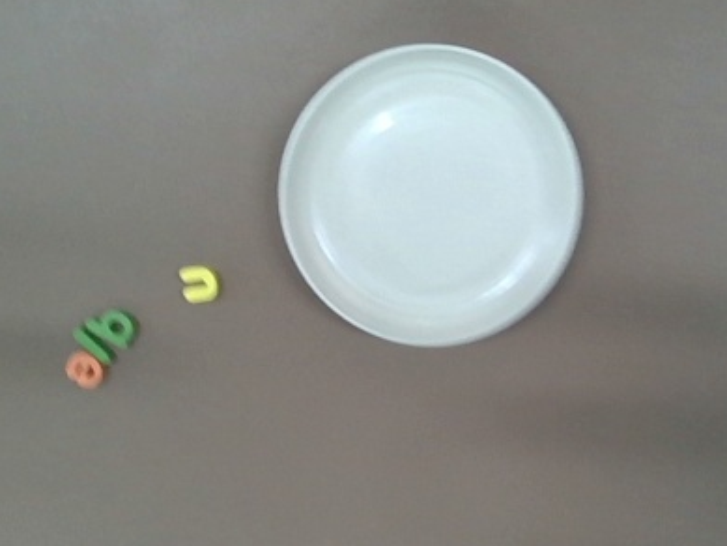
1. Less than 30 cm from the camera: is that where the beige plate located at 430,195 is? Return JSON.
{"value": false}
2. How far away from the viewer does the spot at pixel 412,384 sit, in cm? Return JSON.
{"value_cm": 53.2}
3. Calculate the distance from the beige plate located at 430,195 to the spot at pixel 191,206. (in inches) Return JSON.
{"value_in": 6.7}
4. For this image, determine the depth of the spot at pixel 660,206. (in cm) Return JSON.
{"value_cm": 48.7}
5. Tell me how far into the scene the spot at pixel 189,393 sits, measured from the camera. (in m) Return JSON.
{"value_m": 0.554}
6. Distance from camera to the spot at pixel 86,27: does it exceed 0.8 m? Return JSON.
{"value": false}
